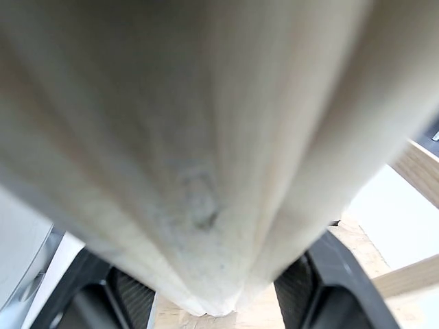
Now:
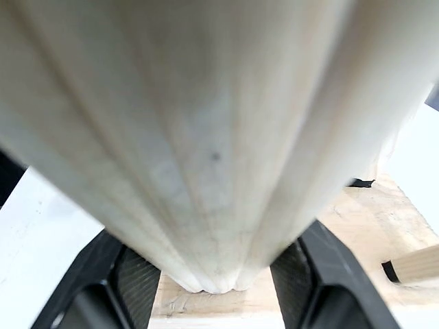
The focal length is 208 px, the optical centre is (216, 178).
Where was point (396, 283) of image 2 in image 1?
hidden
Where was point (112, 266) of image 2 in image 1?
on the gripper
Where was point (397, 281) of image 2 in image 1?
hidden
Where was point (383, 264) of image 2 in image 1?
hidden
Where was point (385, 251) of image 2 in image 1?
hidden
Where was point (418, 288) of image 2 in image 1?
hidden
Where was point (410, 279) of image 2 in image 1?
hidden
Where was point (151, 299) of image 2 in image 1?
on the gripper
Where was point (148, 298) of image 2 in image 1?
on the gripper
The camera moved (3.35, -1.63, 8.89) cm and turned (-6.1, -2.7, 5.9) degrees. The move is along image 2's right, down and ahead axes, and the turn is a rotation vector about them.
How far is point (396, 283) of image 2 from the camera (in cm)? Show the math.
Match in image 1: hidden, so can't triangulate
Estimated depth ~ 14.2 cm
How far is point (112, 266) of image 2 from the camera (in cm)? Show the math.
Match in image 1: it moves with the camera, so can't triangulate
Estimated depth ~ 5.8 cm
